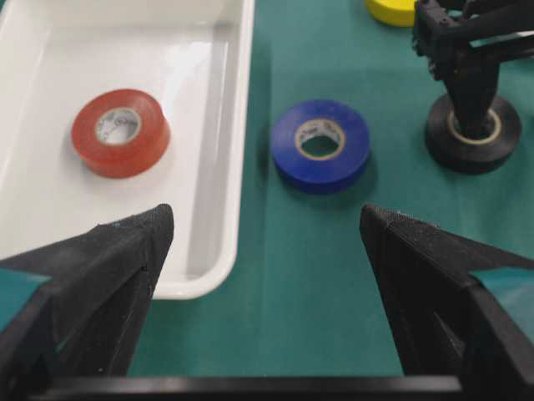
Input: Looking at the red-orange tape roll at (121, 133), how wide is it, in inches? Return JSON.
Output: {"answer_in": 2.8}
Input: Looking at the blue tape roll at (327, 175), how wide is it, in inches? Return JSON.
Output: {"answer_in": 2.8}
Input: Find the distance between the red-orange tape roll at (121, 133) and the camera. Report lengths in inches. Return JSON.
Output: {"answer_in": 17.0}
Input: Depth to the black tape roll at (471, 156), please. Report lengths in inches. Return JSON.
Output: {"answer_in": 14.9}
